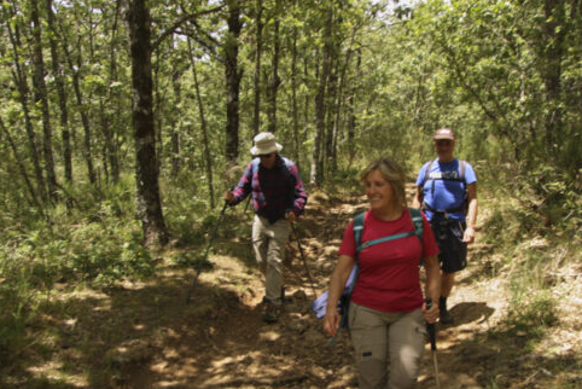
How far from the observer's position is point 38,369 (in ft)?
17.3

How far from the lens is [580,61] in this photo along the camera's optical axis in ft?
35.6

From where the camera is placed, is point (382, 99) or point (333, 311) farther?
point (382, 99)

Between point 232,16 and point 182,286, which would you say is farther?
point 232,16

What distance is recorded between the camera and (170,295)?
24.5 feet

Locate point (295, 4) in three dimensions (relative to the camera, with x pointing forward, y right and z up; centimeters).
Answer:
(1162, 16, 388)

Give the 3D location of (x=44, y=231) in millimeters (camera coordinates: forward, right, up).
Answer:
(8901, -4035, -675)

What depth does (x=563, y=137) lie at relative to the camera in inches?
342

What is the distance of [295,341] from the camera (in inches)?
257

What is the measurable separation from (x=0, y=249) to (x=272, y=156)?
3971 millimetres

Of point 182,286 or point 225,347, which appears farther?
point 182,286

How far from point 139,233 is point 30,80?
23.7m

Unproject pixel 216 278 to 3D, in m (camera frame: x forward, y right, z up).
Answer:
(8.29, -1.17, -1.38)

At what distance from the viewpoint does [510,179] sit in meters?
9.28

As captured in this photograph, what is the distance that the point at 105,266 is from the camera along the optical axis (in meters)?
8.00

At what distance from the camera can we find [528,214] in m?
8.08

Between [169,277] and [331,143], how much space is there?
15.3 meters

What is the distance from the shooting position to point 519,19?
28.5ft

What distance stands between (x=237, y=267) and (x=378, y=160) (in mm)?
5478

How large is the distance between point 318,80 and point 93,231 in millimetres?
13789

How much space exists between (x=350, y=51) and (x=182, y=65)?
6452 millimetres

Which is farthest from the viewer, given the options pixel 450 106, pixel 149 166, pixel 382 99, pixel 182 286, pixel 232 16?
pixel 382 99

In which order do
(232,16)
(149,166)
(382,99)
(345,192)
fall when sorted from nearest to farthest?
(149,166), (232,16), (345,192), (382,99)
